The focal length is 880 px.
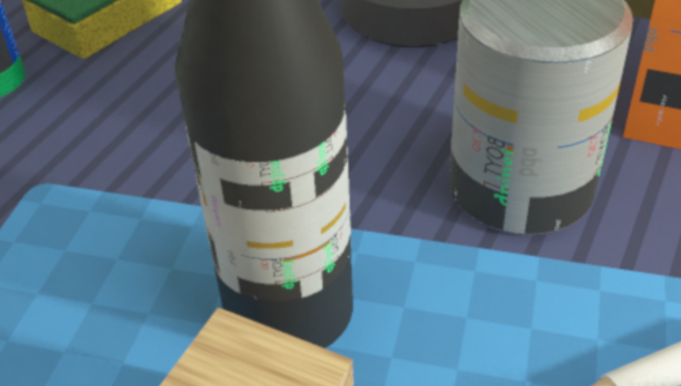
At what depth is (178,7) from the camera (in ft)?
1.99

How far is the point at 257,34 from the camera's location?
28.2 centimetres

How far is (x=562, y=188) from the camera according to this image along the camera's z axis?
0.41m

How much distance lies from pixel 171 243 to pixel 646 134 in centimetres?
26.0

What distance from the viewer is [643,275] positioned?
1.359 feet

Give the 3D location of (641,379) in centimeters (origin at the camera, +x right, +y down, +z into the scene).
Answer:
(12.0, 7.5, 35.5)

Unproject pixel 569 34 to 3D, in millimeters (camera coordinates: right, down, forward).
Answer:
(95, -66, 367)

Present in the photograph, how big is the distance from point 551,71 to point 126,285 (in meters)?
0.22

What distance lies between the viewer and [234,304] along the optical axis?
1.221 ft

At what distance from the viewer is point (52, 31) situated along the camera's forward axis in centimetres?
56.7

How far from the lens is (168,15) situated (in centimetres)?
59.8

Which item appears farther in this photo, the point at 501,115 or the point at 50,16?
the point at 50,16

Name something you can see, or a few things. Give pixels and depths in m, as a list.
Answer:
- marker (661, 371): 0.358 m
- can (535, 96): 0.374 m

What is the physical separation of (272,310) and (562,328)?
13.1cm

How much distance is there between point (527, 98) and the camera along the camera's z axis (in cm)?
37.6

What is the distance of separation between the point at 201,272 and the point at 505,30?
0.18 metres
